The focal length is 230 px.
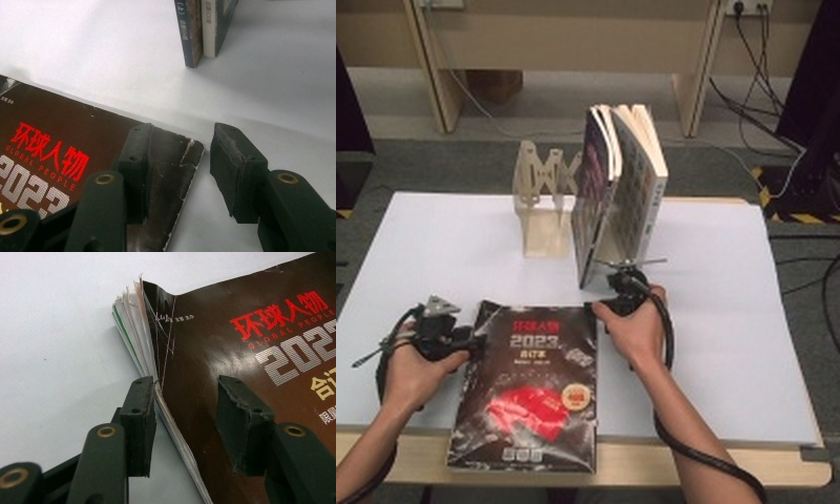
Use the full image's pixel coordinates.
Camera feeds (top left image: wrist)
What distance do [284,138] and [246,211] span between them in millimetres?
53

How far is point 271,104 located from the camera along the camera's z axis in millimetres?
121

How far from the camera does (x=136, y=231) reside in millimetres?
97

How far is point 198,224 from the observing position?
0.112m

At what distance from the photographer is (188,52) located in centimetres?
12.9

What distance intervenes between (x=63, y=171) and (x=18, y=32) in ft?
0.603

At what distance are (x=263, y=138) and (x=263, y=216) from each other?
55 mm

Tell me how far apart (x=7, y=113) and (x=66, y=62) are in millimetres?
63

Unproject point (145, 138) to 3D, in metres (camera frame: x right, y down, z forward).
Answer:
(-0.009, 0.005, 0.087)

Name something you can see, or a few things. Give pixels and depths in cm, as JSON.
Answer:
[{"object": "cover", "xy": [45, 158], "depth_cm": 15.3}]

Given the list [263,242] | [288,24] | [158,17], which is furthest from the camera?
[158,17]

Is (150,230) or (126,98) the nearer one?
(150,230)

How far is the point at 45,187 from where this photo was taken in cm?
14.5

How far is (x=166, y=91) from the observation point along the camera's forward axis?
145mm

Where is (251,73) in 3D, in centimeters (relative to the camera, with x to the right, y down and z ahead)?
(4.7, -2.9, 13.0)

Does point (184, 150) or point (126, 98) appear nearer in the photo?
point (184, 150)

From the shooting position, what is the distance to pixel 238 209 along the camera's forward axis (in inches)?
2.97

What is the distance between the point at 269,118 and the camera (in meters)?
0.119
